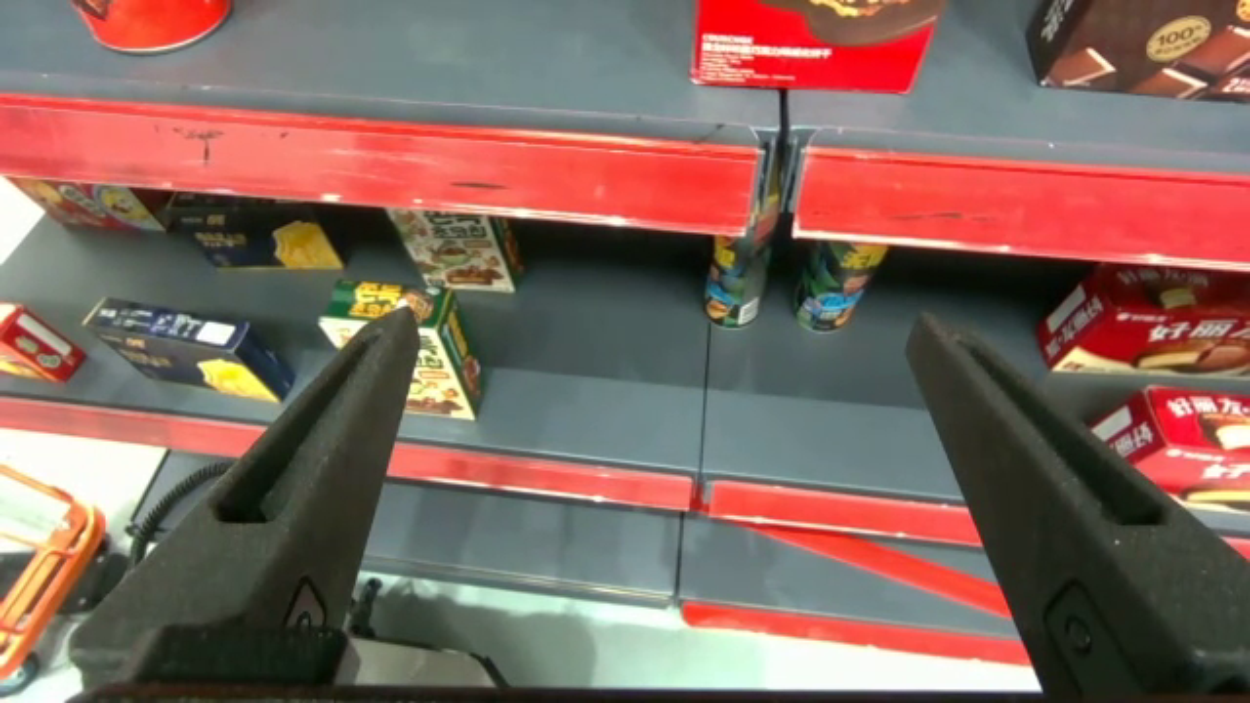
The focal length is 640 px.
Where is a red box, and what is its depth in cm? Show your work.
Location: (844, 45)
Edge pixels: (696, 45), (926, 45)
Size in pixels = 926 - 696 = 230 px
Physical size ~ 10.4 cm
Depth = focal length * physical size / size in pixels = 640 * 10.4 / 230 = 28.9 cm
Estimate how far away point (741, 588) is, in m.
0.979
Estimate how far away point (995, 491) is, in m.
0.098
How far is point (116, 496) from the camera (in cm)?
111.6
